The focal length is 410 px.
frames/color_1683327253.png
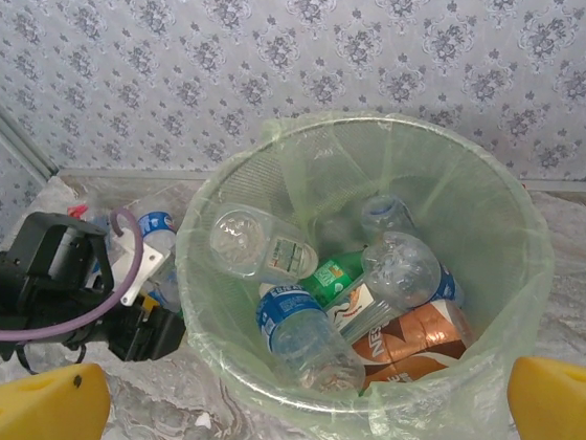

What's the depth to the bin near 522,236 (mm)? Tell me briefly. Roughly 270 mm.
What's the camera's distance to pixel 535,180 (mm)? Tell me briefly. Looks like 657 mm.
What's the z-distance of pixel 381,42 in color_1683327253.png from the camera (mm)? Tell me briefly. Somewhere near 547 mm.
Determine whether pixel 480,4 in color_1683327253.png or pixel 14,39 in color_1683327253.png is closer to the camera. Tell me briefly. Pixel 480,4 in color_1683327253.png is closer to the camera.
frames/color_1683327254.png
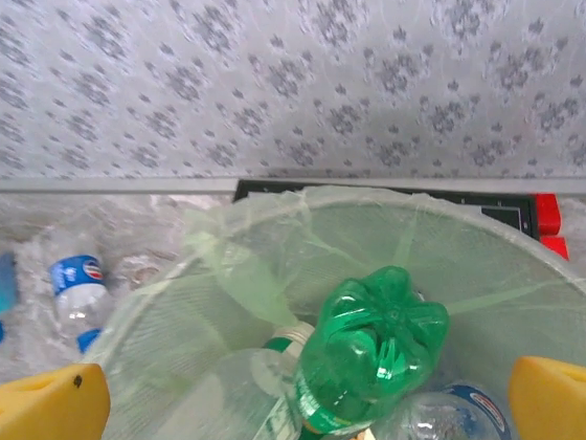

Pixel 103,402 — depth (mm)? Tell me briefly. Maybe 94 mm.
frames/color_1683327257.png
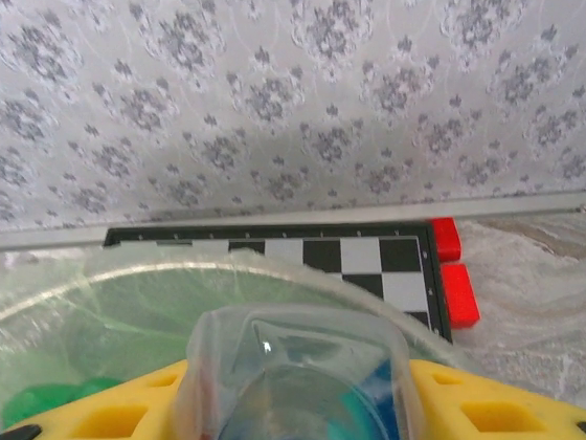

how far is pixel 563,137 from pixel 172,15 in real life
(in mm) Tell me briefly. 401 mm
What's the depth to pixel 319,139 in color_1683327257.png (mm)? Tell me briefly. Somewhere near 418 mm.
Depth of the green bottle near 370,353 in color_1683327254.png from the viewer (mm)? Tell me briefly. Its depth is about 177 mm.
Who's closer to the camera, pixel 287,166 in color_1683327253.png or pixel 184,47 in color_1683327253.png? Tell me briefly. Pixel 287,166 in color_1683327253.png is the nearer one.
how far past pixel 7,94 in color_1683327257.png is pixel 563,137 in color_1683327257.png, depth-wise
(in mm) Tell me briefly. Roughly 66 mm farther from the camera.
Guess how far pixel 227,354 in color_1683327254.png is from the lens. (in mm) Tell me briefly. 273 mm, roughly.
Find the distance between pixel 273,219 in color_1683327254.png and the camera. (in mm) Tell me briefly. I'd say 213 mm.
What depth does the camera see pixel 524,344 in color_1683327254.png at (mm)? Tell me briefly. That's 222 mm.
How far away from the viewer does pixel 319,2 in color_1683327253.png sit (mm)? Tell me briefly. Somewhere near 524 mm.
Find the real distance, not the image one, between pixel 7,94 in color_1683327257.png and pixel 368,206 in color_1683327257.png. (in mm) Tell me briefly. ~389 mm
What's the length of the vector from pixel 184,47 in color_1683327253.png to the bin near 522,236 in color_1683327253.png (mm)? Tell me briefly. Approximately 545 mm.
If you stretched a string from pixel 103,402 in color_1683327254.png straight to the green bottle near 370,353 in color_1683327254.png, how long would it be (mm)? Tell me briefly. I get 116 mm.
